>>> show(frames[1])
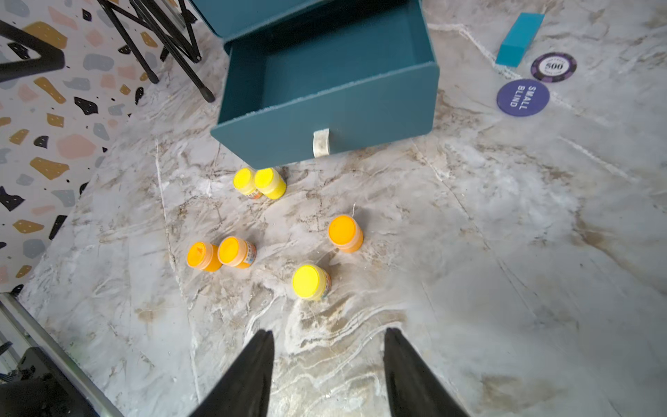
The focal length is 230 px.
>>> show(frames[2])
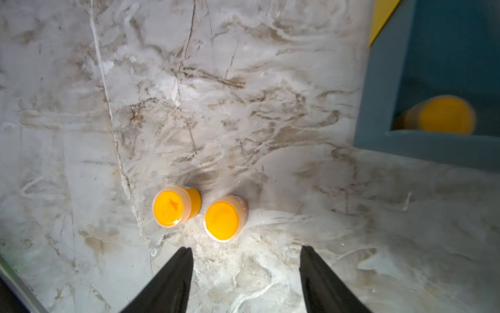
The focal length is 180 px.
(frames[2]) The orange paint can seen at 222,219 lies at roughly 14.5 cm from the camera.
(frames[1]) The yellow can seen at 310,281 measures 4.0 cm across.
